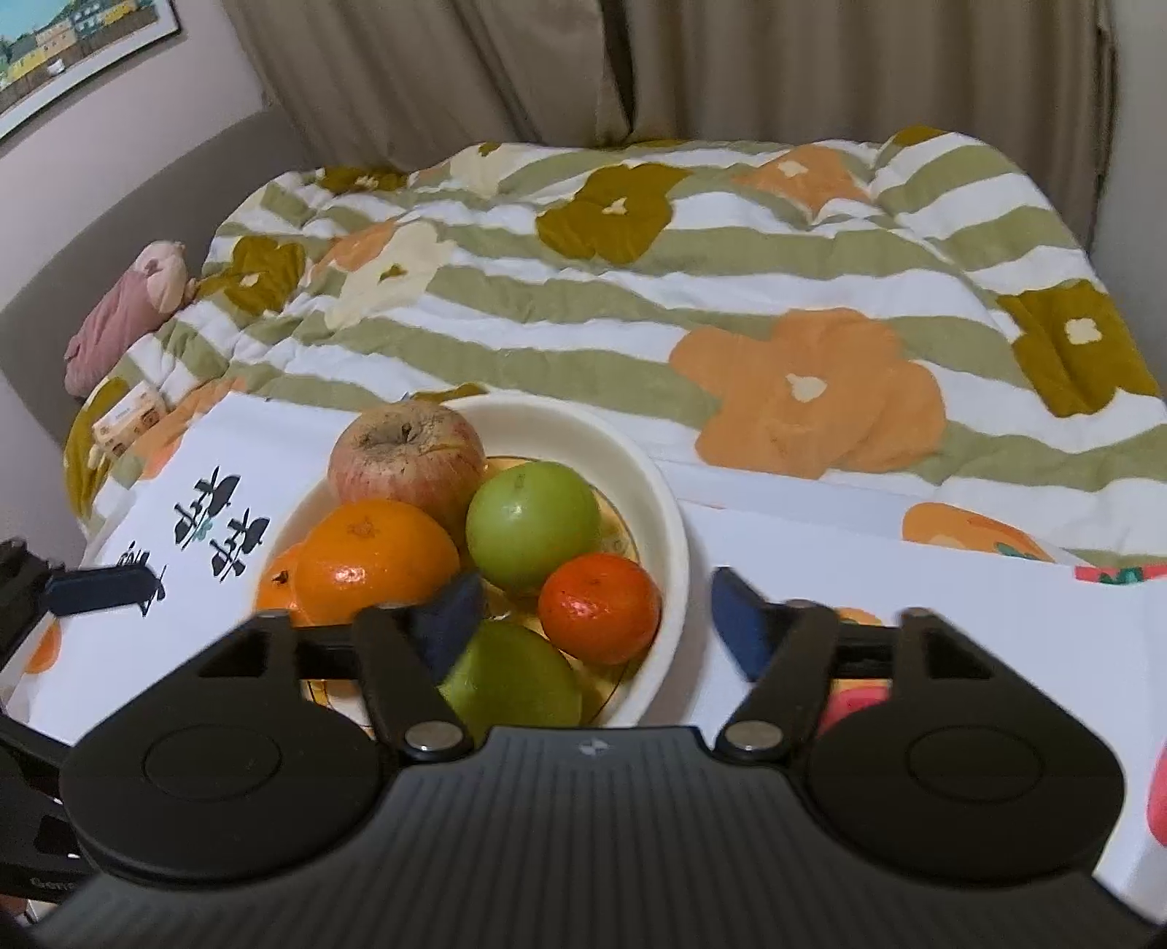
Prompt: Does the small orange near (597, 604) measure wider than 1.1 inches across? Answer yes or no.
Response: yes

Prompt: What's the depth to the pink plush toy? Report lengths in inches. Roughly is fine. Tell me briefly.
Response: The distance from the camera to the pink plush toy is 32 inches.

Prompt: What's the z-distance of the red apple from the camera? Report lengths in inches. Roughly is fine. Tell me briefly.
Response: The red apple sits 8 inches from the camera.

